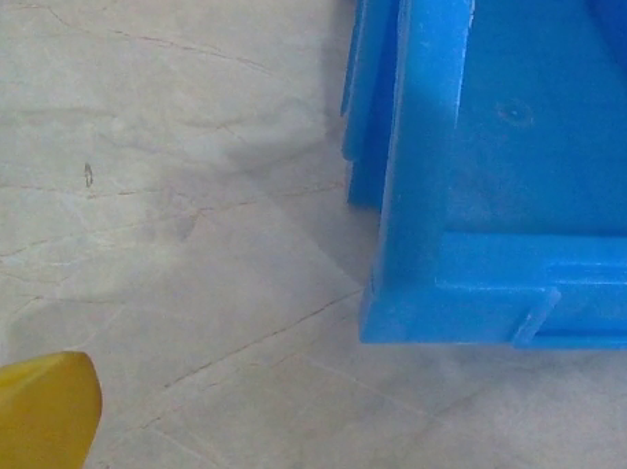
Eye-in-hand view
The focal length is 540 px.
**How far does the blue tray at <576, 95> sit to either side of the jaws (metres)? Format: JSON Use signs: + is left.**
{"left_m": -0.100}

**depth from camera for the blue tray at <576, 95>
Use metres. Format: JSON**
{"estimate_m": 0.250}

